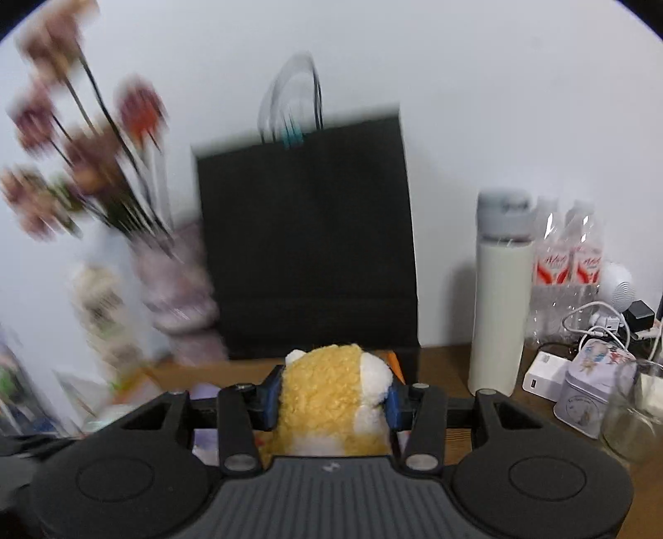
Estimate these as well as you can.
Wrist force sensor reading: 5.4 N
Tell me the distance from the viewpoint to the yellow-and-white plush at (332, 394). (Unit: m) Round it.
0.10 m.
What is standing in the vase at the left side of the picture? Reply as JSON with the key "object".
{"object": "flowers"}
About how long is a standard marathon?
A standard marathon is about 42.2 kilometres long.
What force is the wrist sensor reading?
The wrist sensor is reading 5.4 N.
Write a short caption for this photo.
Gripper view of a cluttered desk
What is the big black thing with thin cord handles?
A paper shopping bag
